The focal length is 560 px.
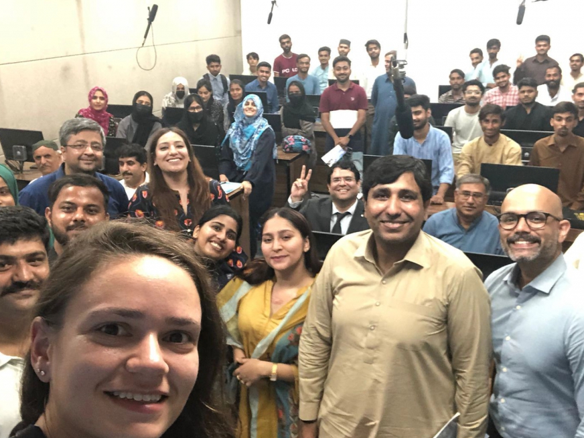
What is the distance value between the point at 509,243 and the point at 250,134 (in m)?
3.19

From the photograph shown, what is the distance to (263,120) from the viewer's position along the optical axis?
15.8 ft

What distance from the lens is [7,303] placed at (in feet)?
4.93

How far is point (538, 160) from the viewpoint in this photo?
4.77 meters

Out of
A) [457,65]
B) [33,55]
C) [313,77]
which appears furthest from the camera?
[457,65]

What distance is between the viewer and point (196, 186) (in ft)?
10.0

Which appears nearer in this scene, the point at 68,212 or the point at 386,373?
the point at 386,373

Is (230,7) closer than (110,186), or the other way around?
(110,186)

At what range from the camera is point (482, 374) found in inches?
69.2

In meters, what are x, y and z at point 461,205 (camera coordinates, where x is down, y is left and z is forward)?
(-0.08, -1.01, 3.30)

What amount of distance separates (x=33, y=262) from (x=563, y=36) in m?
10.2

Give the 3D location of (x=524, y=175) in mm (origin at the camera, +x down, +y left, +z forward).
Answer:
(-302, -1613, 3830)

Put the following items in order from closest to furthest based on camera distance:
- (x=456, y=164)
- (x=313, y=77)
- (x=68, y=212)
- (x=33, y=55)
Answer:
(x=68, y=212) → (x=456, y=164) → (x=33, y=55) → (x=313, y=77)

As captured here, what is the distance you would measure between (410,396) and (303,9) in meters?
10.1

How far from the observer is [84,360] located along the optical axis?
27.1 inches

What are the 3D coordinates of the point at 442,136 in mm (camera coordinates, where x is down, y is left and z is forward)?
(-705, -1277, 4707)

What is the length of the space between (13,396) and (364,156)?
10.4 ft

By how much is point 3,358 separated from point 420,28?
10.2 metres

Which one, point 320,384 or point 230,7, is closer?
point 320,384

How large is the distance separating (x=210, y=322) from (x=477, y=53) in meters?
9.02

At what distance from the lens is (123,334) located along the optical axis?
71 centimetres

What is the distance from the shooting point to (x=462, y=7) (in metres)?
9.91

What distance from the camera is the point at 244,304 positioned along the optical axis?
89.3 inches
